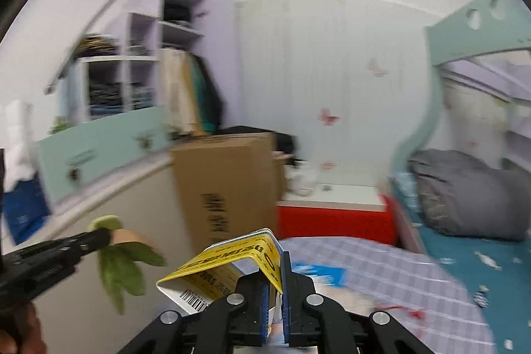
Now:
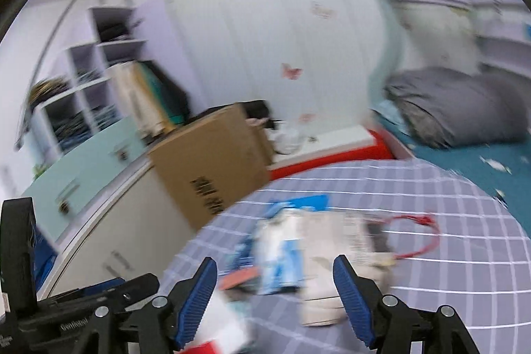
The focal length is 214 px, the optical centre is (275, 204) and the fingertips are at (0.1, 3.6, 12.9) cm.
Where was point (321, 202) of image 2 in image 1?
[338, 274]
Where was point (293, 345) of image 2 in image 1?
out of view
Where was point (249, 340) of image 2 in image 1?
out of view
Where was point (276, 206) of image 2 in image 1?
[300, 268]
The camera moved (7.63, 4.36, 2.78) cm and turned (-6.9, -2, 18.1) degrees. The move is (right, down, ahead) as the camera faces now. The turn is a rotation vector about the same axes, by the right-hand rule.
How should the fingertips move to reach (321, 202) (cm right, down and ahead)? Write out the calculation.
Match in image 1: (338, 274)
Lens distortion: too large to triangulate
Depth ≈ 31.8 cm
Right of the camera ≈ 7.0 cm
Down from the camera ≈ -0.3 cm
Offset = (right, down, depth) - fingertips = (7.0, -0.3, 31.8) - (0.1, 3.6, 12.9) = (6.9, -3.9, 18.9) cm
Would closing now pinch that exact spot? no
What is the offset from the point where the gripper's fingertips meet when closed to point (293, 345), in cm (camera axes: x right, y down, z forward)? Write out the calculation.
Match in image 1: out of view, so can't triangulate
Depth ≈ 17.3 cm
Right of the camera ≈ 1.8 cm
Down from the camera ≈ 13.5 cm
Offset = (right, down, depth) - fingertips = (1.8, 13.5, 17.3) - (0.1, 3.6, 12.9) = (1.7, 9.9, 4.4) cm
Would closing now pinch that exact spot? no
